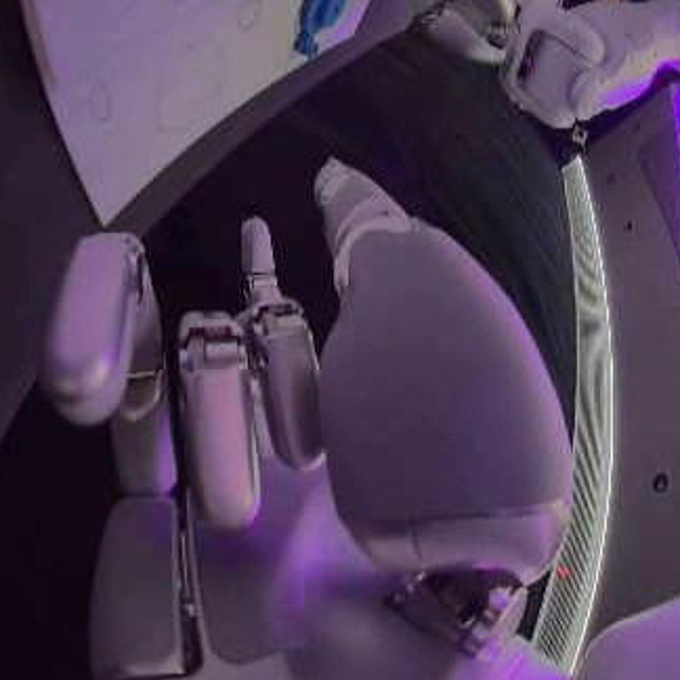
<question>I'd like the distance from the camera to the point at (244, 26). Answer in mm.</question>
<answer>144</answer>
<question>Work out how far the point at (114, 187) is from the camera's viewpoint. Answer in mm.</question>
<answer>144</answer>
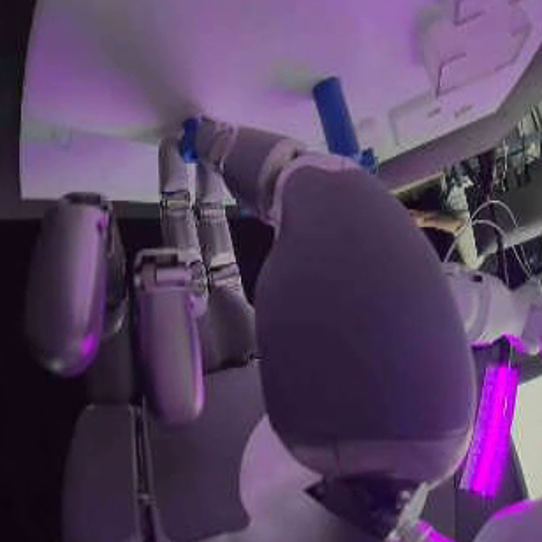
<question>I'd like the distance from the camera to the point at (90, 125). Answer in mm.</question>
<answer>93</answer>
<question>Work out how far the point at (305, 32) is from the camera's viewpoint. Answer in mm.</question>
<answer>80</answer>
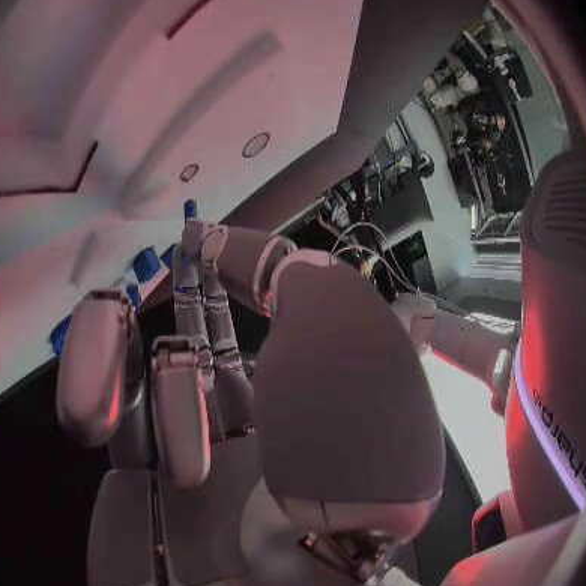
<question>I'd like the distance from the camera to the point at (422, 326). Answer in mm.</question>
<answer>440</answer>
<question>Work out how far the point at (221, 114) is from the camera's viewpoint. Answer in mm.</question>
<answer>83</answer>
